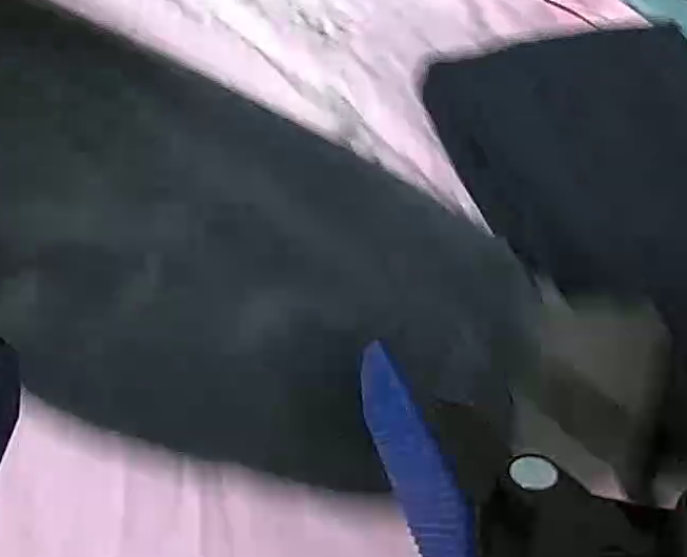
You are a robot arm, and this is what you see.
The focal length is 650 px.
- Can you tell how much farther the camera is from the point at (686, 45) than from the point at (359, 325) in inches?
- 3.1 inches
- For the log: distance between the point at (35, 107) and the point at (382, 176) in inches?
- 5.6 inches
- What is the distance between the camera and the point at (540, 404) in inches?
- 8.7 inches
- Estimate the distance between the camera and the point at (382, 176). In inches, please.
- 9.9 inches
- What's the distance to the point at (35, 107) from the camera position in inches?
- 9.1 inches
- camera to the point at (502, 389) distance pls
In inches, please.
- 8.8 inches
